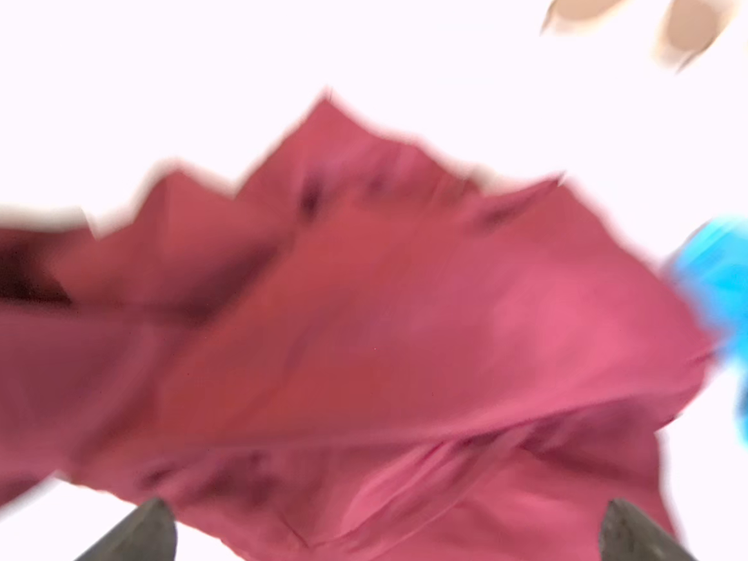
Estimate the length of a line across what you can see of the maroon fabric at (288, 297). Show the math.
Physical span ≈ 28.3 cm
Edges: (227, 543), (336, 107)
Span in the image = √((336 - 227)² + (543 - 107)²) = 449 px
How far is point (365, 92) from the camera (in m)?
0.37
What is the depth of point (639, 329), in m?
0.23
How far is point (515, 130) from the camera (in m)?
0.39
